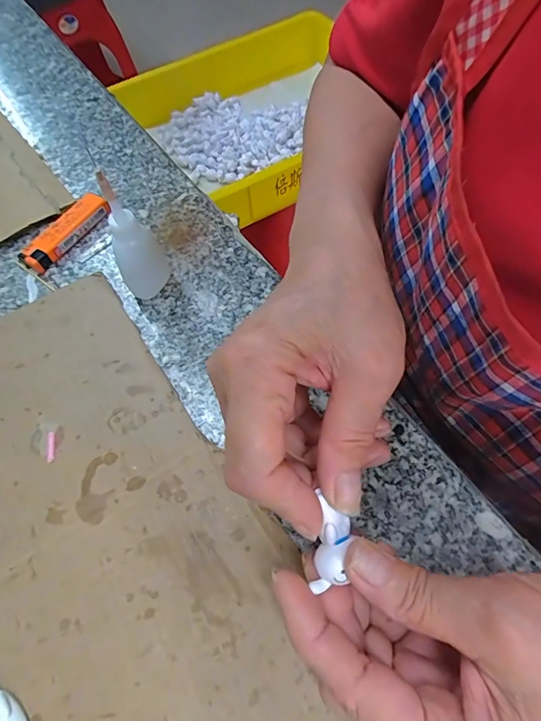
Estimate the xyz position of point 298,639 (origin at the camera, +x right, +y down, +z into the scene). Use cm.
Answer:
(1.0, 9.8, 14.8)

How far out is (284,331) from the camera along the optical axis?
0.503ft

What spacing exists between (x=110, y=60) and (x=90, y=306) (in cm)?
164.3

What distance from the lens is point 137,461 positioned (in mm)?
238

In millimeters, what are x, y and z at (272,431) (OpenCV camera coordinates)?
(1, 25, 147)

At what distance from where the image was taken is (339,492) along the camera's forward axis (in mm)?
165

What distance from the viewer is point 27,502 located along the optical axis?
23.1 centimetres

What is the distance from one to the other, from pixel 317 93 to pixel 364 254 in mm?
197

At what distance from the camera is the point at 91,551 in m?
0.216

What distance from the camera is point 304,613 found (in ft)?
0.496

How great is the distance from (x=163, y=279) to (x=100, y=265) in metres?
0.057

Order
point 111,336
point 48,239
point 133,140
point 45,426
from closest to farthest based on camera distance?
1. point 45,426
2. point 111,336
3. point 48,239
4. point 133,140

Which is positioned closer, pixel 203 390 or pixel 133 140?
pixel 203 390

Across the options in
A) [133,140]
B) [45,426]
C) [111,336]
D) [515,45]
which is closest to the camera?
[515,45]

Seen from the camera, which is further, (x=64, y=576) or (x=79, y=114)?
(x=79, y=114)

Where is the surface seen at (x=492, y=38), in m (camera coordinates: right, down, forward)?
(0.085, -0.123, 0.160)

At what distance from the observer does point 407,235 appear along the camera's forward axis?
21.1 centimetres

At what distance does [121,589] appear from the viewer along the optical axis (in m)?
0.207

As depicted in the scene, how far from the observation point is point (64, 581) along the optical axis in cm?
21.0

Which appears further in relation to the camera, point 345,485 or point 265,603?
point 265,603

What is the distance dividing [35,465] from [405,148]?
0.879 ft

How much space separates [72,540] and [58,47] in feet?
1.886

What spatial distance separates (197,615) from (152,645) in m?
0.023
